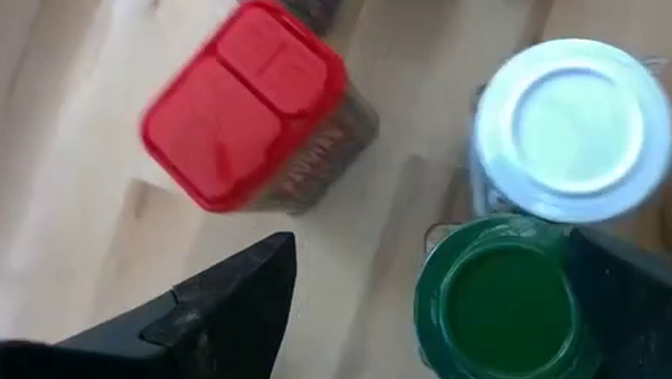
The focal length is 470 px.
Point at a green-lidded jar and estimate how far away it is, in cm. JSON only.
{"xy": [507, 347], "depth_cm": 10.2}
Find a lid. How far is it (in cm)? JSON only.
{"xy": [238, 111], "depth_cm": 13.7}
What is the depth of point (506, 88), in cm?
10.5
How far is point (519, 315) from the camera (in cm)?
10.3
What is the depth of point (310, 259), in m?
0.214
